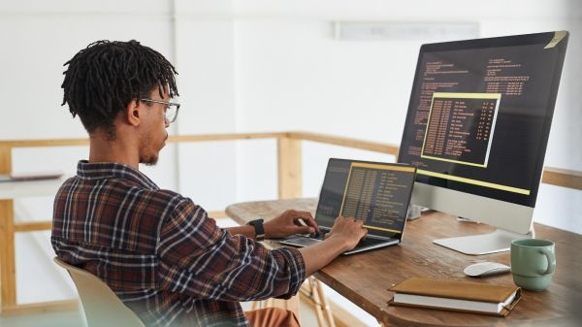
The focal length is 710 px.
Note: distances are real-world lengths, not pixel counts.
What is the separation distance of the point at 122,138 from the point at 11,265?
7.26 ft

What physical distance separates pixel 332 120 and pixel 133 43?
424 centimetres

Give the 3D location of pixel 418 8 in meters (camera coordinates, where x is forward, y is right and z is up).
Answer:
(5.63, 1.01, 1.23)

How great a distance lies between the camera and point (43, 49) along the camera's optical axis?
181 inches

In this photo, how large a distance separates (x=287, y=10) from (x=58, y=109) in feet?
5.91

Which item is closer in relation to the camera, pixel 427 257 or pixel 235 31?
pixel 427 257

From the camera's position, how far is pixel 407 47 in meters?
5.62

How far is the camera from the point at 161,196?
110 centimetres

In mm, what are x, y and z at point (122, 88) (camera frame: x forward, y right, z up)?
(1184, -281, 125)

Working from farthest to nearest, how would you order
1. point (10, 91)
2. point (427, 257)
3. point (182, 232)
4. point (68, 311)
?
point (10, 91), point (68, 311), point (427, 257), point (182, 232)

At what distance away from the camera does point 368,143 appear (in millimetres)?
2826

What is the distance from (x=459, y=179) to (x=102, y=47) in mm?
799

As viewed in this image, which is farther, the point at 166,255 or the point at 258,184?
the point at 258,184

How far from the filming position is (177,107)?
4.29 feet

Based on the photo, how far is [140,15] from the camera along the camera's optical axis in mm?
4797

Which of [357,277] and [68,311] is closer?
[357,277]

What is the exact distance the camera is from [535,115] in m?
1.37

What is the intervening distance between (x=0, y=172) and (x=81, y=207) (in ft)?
7.44

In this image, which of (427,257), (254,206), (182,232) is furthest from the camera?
(254,206)

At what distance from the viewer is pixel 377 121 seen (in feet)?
18.4

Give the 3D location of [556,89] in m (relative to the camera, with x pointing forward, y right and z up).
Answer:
(1.34, 0.50, 0.14)

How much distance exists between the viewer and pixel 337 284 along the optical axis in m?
1.24

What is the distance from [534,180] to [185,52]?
3.81 metres
